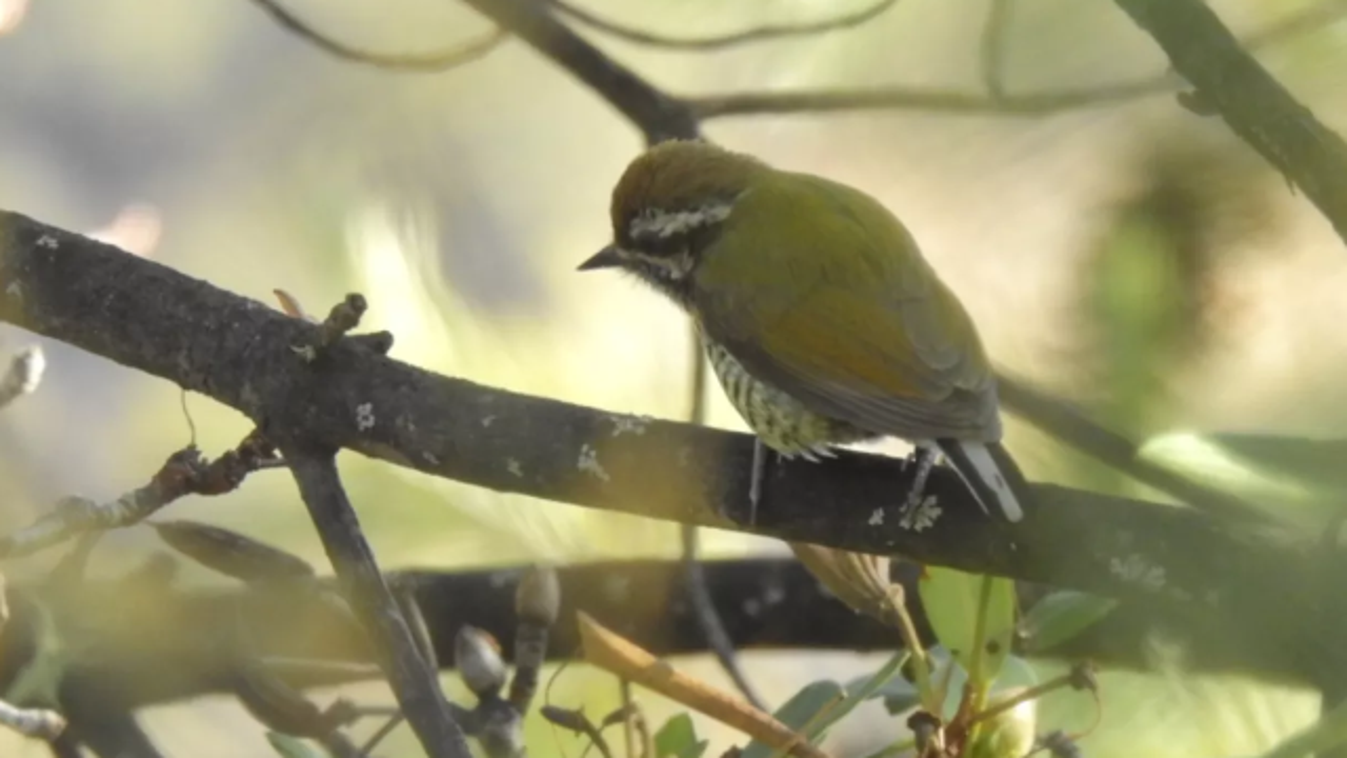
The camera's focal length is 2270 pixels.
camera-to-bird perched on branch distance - 41.6 centimeters.
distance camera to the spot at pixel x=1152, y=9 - 34.9 centimeters.
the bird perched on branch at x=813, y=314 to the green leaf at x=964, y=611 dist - 9.3 centimeters.
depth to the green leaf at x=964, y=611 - 33.8 centimeters.
